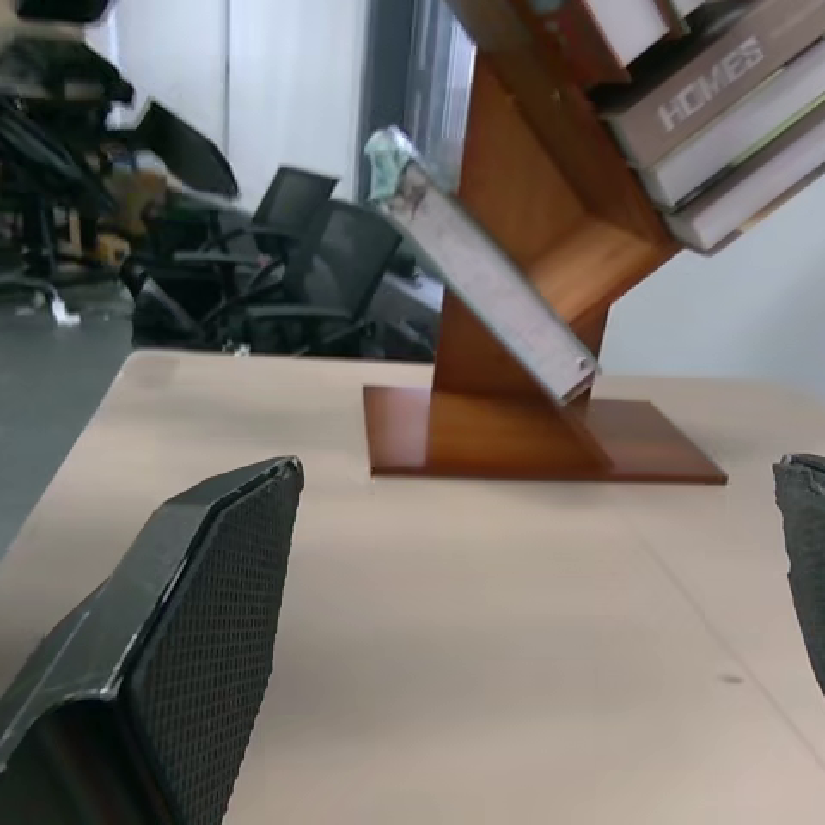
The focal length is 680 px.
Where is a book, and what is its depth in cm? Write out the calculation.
Position in the image: (487, 258)
Endpoints: (448, 288), (497, 247)
Span in pixels = √((497 − 448)² + (288 − 247)²) = 64 px
Real span ≈ 3.6 cm
Depth = focal length × real span / span in pixels = 680 × 3.6 / 64 = 38.2 cm
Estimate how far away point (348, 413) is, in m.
0.589
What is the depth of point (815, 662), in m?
0.089
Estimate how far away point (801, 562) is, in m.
0.094
